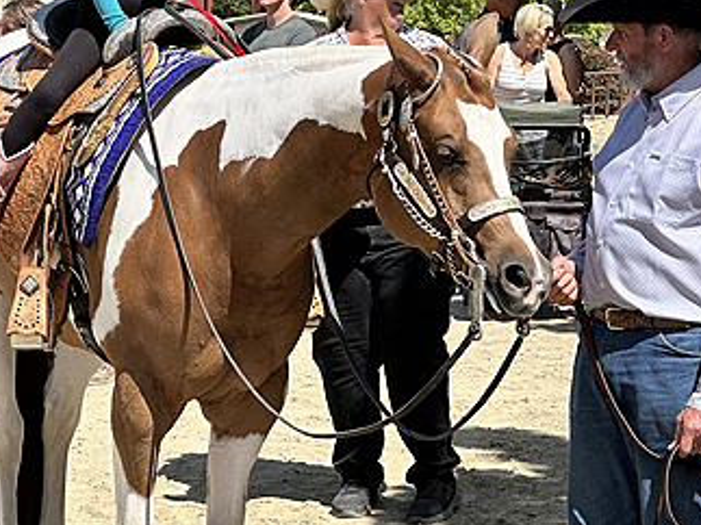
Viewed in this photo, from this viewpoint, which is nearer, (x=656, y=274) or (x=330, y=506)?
(x=656, y=274)

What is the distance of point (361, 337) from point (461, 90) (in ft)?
8.96

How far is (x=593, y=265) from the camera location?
3595 mm

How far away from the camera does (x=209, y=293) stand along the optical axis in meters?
4.08

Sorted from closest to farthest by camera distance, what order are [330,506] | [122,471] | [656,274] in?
1. [656,274]
2. [122,471]
3. [330,506]

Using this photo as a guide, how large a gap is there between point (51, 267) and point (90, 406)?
155 inches

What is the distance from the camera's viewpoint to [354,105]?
3.80m

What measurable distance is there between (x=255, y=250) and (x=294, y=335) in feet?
1.20

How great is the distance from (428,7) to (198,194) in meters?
28.3

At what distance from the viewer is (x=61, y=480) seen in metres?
5.33

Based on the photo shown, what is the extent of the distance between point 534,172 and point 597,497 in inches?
236

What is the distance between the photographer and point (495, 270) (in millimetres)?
3391

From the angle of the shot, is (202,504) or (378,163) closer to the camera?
(378,163)

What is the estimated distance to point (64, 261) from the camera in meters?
4.51

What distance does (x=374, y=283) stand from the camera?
20.2ft

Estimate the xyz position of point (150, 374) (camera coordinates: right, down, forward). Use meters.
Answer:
(-0.58, 0.33, 4.15)

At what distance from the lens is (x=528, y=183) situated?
9.24m

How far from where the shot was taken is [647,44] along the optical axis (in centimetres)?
354

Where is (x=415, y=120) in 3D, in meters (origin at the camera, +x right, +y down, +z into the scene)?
(0.16, -0.36, 3.55)

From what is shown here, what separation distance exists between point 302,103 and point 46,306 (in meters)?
1.15

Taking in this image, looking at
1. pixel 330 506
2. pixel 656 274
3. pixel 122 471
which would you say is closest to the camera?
pixel 656 274

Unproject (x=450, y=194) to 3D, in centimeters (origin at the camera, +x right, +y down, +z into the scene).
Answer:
(25, -17, 351)

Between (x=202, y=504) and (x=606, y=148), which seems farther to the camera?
(x=202, y=504)
